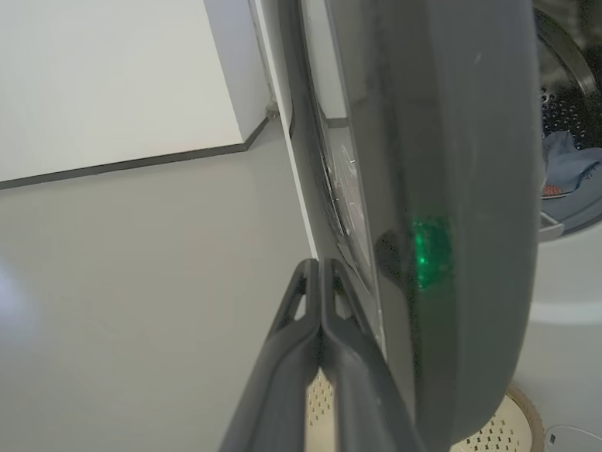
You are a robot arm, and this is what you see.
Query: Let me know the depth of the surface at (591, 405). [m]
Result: 0.321
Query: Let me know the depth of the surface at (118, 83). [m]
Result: 1.468
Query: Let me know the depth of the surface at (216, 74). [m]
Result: 1.382
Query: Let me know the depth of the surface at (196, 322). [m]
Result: 0.763
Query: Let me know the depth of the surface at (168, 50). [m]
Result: 1.368
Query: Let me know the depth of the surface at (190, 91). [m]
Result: 1.445
